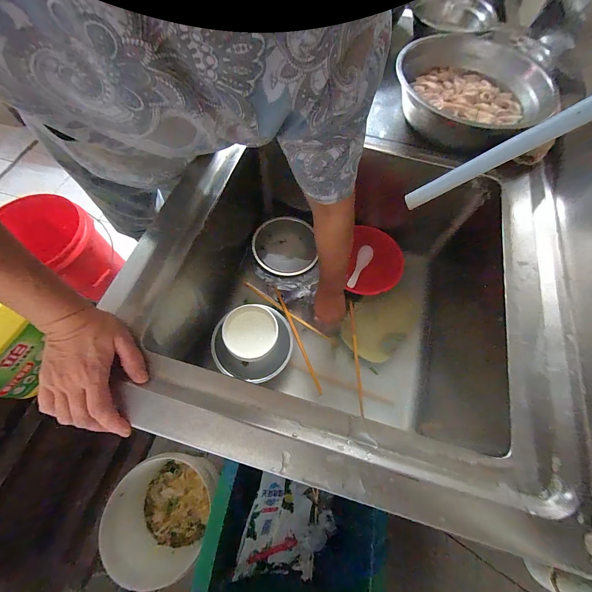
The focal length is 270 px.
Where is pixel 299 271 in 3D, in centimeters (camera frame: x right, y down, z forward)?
(0.9, -6.0, 65.8)

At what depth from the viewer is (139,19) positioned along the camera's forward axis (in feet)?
0.554

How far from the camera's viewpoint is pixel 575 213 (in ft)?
1.353

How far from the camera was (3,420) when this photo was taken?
0.671m

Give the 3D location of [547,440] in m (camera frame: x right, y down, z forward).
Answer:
(0.280, 0.160, 0.303)

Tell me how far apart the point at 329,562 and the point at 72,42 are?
897 mm

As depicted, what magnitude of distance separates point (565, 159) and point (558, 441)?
0.449 metres

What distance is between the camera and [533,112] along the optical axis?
492mm

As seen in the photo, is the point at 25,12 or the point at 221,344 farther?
the point at 221,344

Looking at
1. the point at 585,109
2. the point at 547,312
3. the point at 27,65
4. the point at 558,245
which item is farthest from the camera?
the point at 558,245

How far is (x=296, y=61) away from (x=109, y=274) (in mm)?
1106

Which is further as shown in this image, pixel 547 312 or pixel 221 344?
pixel 221 344

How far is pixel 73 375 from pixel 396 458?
35.0cm

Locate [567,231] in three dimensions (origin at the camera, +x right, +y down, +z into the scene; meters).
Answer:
(0.413, -0.098, 0.415)

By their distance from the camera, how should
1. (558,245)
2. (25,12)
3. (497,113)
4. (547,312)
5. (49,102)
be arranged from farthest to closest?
(497,113)
(558,245)
(547,312)
(49,102)
(25,12)

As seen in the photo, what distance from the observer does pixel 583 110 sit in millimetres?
244

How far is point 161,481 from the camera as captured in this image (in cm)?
88.1

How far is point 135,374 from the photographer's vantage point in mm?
303

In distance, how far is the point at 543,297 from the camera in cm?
37.9

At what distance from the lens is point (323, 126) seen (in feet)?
0.833

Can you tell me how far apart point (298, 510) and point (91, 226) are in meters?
1.077

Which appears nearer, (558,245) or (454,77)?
(558,245)

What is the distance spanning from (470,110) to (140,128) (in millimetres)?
582
